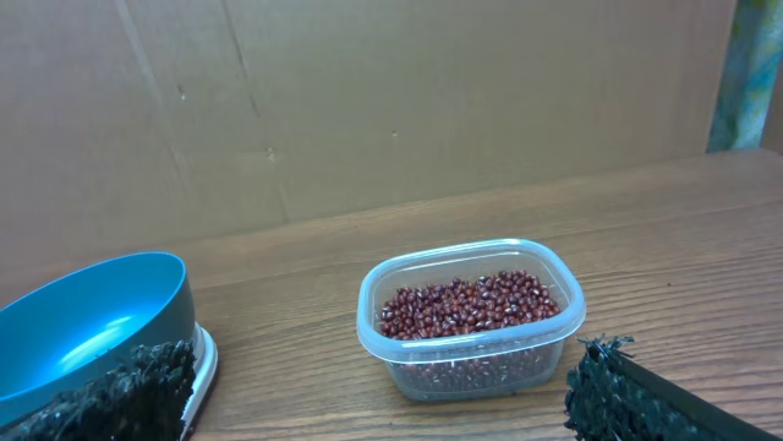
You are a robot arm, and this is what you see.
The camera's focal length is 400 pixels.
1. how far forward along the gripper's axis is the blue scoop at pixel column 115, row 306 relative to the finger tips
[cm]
23.9 centimetres
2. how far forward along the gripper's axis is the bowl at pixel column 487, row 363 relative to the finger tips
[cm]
12.9 centimetres
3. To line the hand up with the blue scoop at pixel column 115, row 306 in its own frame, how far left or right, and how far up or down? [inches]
left by 10.5 inches, then down by 6.5 inches
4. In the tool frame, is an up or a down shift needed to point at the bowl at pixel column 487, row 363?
down
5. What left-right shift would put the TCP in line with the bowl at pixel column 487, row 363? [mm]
right by 65 millimetres
